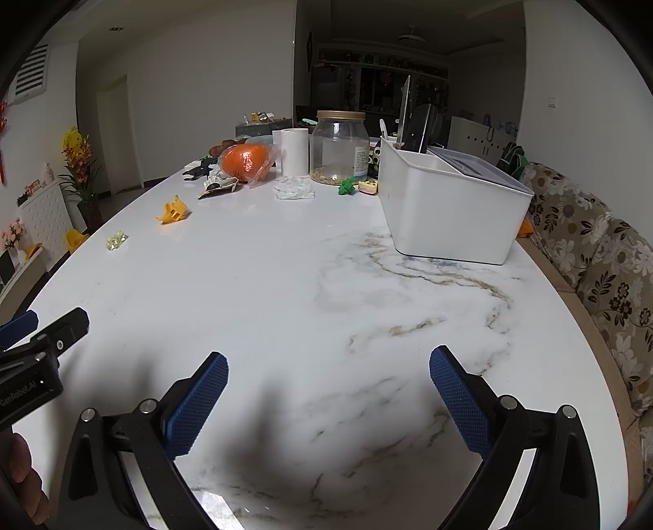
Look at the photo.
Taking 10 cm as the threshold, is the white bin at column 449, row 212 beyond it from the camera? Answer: yes
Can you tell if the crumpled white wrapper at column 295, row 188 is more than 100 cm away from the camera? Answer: no
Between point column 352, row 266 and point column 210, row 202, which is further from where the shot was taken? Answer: point column 210, row 202
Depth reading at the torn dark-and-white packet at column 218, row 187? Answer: 40.2 cm
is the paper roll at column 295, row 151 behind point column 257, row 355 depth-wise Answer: yes
